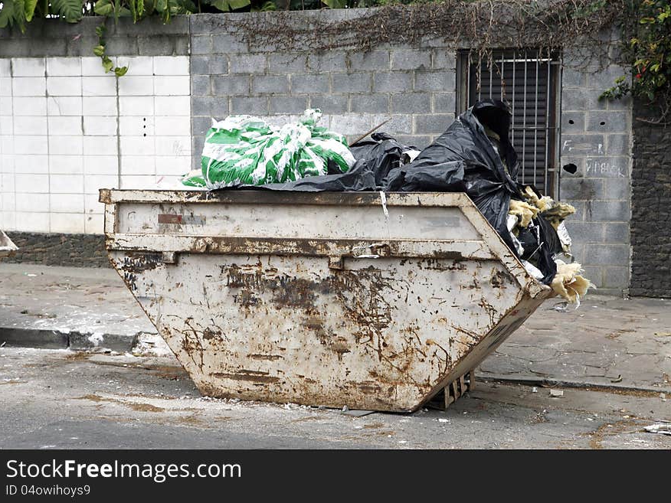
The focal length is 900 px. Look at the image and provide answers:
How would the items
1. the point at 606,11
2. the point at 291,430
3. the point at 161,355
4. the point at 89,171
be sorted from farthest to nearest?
1. the point at 89,171
2. the point at 606,11
3. the point at 161,355
4. the point at 291,430

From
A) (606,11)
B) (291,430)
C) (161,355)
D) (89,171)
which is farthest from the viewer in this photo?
(89,171)

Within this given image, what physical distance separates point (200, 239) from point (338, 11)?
16.4ft

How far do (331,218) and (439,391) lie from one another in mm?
1225

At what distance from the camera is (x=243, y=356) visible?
5523mm

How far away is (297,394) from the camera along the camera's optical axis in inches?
215

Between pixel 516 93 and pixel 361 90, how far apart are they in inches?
64.6

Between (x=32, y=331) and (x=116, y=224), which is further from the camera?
(x=32, y=331)

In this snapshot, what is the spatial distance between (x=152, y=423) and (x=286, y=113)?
5.55m

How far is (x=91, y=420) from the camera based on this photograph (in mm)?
5073

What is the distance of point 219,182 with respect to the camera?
5.46 m

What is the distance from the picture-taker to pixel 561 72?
9182 millimetres

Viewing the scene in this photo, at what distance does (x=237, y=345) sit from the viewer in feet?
18.1

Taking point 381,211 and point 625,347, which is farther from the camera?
point 625,347

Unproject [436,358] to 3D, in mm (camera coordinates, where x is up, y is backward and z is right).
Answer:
(-612, -5149, 579)

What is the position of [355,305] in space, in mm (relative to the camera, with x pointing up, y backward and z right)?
(-311, -5234, 118)

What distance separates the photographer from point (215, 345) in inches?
219

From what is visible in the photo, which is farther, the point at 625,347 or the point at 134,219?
the point at 625,347

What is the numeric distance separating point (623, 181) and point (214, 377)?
208 inches

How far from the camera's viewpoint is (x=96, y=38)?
34.4 feet

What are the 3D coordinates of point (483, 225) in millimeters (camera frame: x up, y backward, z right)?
(143, -4958, 814)

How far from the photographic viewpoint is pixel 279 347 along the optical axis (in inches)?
214
